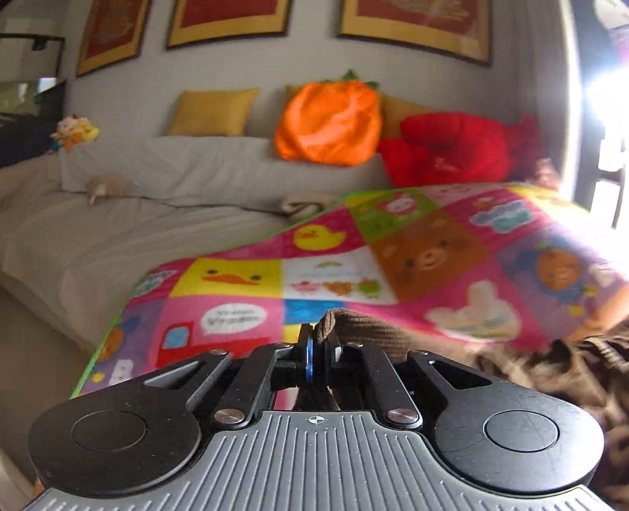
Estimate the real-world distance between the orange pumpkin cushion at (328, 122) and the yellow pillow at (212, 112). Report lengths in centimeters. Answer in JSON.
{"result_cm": 54.6}
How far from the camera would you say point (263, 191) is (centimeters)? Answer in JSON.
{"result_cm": 100.9}
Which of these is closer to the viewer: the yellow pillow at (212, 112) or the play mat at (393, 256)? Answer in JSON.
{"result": "play mat"}
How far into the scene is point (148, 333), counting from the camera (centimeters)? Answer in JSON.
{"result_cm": 37.3}
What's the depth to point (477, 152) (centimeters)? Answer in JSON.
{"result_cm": 73.5}
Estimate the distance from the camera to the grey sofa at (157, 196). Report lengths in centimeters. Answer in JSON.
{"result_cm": 111.3}
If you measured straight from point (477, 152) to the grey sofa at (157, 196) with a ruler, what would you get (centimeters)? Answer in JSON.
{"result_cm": 122.0}
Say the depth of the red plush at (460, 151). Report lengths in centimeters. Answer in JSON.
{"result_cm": 76.9}
